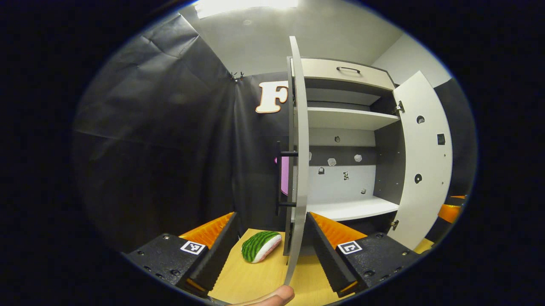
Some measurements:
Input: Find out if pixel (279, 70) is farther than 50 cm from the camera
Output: yes
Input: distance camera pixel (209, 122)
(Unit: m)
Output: 0.621 m
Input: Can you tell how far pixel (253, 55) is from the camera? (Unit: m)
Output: 0.944 m
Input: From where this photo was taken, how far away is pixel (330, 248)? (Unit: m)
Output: 0.066 m
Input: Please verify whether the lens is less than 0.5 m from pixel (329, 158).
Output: no
